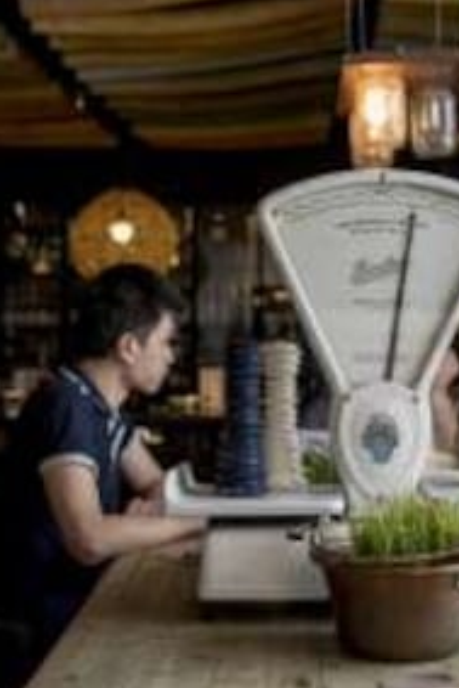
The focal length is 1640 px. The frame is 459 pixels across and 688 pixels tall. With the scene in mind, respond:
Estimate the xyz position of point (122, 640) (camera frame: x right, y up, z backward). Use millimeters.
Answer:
(-158, -440, -2466)

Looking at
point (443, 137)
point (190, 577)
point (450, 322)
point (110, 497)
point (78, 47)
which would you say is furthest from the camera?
point (78, 47)

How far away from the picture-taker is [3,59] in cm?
873

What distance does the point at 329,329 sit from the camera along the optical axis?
252cm

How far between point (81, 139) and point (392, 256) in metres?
10.5

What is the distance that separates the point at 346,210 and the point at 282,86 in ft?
23.9

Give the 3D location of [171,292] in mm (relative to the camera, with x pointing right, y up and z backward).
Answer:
(-134, 118, -3782)

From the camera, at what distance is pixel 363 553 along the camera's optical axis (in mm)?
2167

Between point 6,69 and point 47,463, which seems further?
point 6,69

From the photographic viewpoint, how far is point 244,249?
1369 centimetres

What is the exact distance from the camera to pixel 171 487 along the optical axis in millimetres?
2786

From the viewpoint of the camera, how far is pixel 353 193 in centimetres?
252

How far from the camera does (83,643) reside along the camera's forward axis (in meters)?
2.45

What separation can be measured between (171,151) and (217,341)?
161 cm

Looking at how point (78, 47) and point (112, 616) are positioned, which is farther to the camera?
point (78, 47)

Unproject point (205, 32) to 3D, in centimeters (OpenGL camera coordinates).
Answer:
(-11, 144, -754)

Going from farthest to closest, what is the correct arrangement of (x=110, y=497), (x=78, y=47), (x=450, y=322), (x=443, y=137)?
(x=78, y=47) > (x=443, y=137) > (x=110, y=497) > (x=450, y=322)

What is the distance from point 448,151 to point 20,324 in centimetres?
803

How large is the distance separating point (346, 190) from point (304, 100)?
25.8 feet

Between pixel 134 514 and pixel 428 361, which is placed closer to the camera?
pixel 428 361

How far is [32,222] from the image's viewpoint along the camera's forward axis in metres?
13.8

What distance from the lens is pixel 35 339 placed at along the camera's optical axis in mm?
13698

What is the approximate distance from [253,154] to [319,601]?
1076cm
